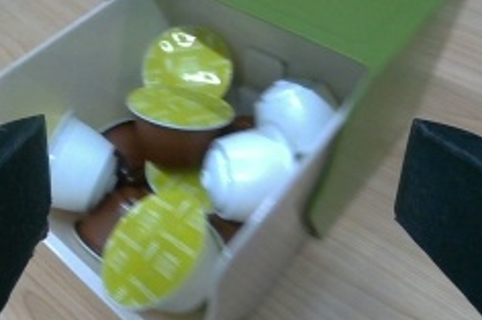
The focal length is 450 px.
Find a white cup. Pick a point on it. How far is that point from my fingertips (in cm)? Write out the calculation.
Where the fingertips would meet: at (214, 147), depth ≈ 11.2 cm
White cup: at (82, 157), depth ≈ 20.9 cm
Ahead = object depth - fingertip depth = 20.9 - 11.2 = 9.7 cm
Right of the fingertips ≈ -5.4 cm
Down from the fingertips ≈ 1.0 cm
Total distance = √(ahead² + right² + down²) = √(9.7² + (-5.4)² + 1.0²) = 11.1 cm
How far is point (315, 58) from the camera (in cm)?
22.6
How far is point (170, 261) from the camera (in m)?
0.18
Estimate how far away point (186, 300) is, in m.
0.17
